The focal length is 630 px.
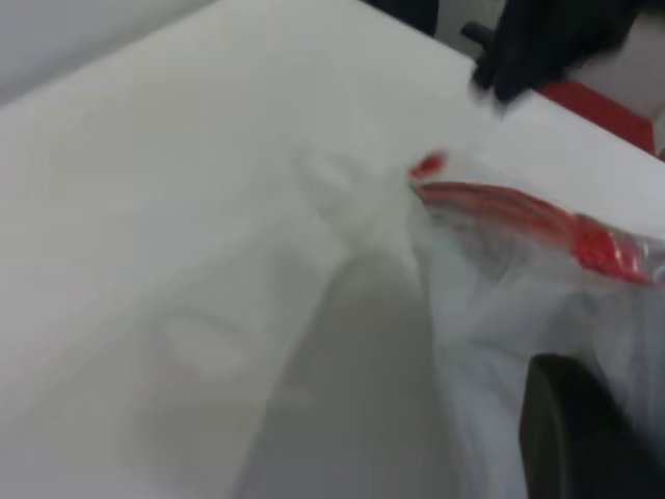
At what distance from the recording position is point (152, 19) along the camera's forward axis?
546 mm

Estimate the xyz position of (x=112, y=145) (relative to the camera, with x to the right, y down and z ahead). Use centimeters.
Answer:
(-14.2, -7.0, 40.2)

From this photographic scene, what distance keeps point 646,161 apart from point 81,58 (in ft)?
1.960

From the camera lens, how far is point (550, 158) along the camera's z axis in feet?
2.083

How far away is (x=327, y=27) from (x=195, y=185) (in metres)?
0.346

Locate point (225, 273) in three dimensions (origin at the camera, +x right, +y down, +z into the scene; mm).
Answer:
(-63, 9, 352)

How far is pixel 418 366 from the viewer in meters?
0.355

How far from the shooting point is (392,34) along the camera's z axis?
727mm

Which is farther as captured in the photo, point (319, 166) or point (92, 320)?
point (319, 166)

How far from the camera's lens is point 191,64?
20.11 inches

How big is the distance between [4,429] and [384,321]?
199mm

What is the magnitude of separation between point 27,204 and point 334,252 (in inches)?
6.86

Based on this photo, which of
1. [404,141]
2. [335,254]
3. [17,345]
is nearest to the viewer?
[17,345]

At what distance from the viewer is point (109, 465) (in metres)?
0.251

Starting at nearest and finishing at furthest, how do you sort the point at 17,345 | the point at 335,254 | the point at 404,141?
the point at 17,345, the point at 335,254, the point at 404,141

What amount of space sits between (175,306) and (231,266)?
0.046m

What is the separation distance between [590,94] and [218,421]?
137.7 centimetres

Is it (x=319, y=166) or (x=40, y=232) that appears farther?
(x=319, y=166)

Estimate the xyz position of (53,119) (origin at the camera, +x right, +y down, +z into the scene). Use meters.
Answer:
(-0.178, -0.086, 0.401)

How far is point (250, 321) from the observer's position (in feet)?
1.086

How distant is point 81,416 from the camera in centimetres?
26.4

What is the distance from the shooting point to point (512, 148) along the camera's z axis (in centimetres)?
62.0
